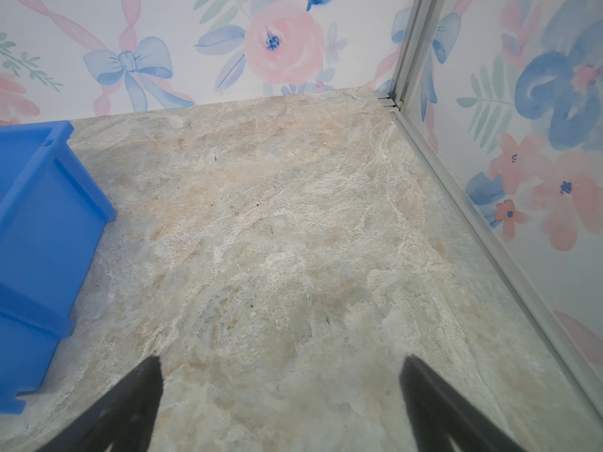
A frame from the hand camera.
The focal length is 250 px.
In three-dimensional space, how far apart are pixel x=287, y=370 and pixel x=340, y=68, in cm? 49.4 centimetres
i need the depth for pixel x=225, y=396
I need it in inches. 8.5 inches
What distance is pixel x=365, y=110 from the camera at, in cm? 47.1 centimetres
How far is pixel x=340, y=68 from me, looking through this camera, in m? 0.495 metres
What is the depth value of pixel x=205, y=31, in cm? 41.0 centimetres
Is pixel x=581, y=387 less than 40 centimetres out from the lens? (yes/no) yes
